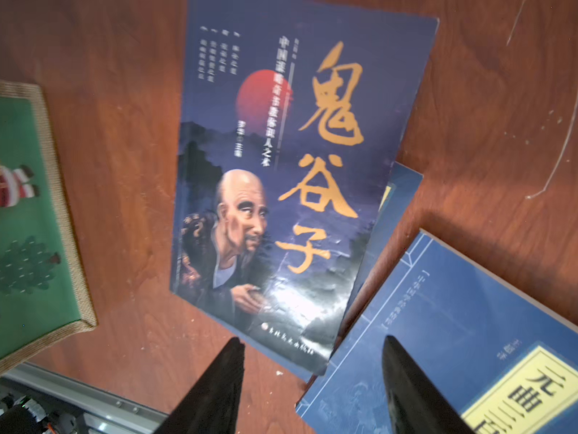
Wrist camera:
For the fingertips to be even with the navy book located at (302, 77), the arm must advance 9.0 cm.
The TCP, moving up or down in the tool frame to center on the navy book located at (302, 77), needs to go 9.1 cm up.
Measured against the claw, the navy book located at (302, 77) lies left.
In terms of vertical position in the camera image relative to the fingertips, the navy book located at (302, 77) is further up.
